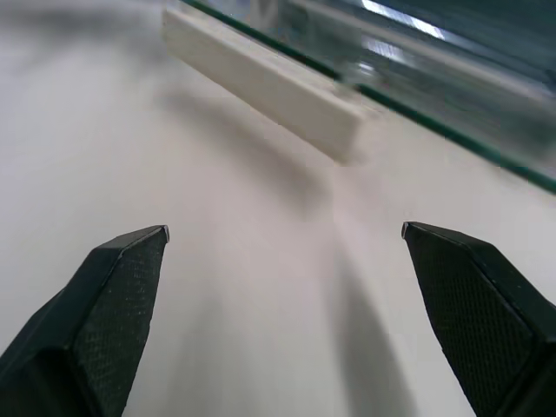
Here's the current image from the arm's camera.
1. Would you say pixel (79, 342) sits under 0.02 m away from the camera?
No.
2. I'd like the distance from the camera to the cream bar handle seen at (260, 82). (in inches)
About 6.5 in.
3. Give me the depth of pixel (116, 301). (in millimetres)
About 68 mm.
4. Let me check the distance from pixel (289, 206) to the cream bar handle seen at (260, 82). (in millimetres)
About 61 mm.
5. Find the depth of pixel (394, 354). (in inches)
About 4.6 in.
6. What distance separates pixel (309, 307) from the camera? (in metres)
About 0.129 m.
